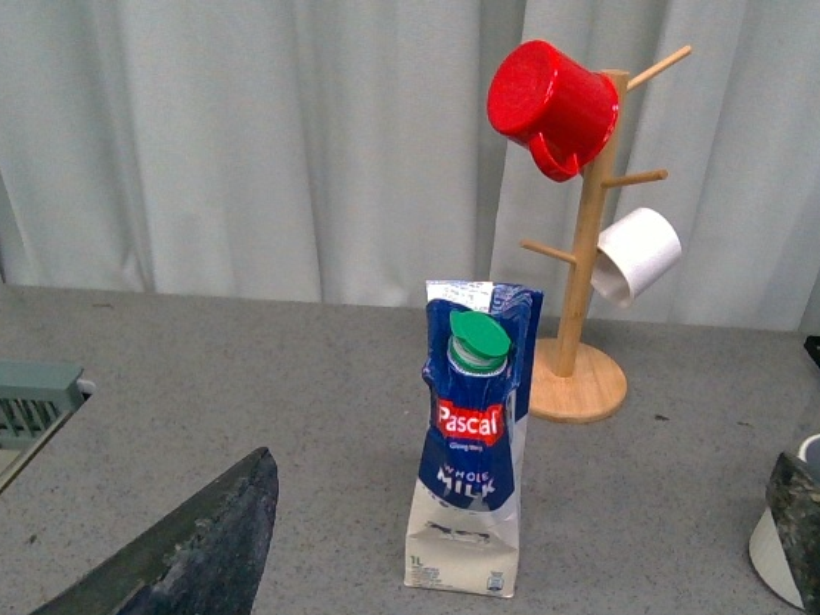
What move do the gripper fingers need, in their own frame, to reach the red mug in centimetres? Use a full sentence.
The fingertips will meet the red mug after a gripper-frame move of 5.1 cm right, 2.0 cm up and 34.2 cm forward.
Along the viewing direction, how far away is the green cap in centimetres? Use a full sentence.
Measured from the camera, the green cap is 29.2 cm away.
Estimate the left/right move needed to align the gripper with the green cap. In centimetres, please. Use a full sentence.
The side offset from the fingertips to the green cap works out to 0.2 cm left.
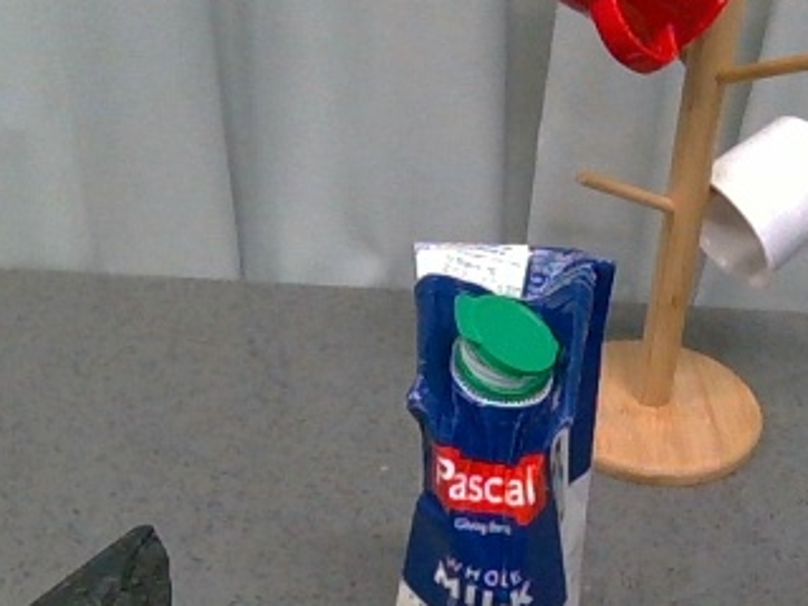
Along the viewing direction, how far away is the green cap in centimetres? Use a full sentence.
Measured from the camera, the green cap is 29.3 cm away.
Estimate the left/right move needed to align the gripper with the green cap. In centimetres, please. Use a full sentence.
The side offset from the fingertips to the green cap works out to 0.6 cm left.
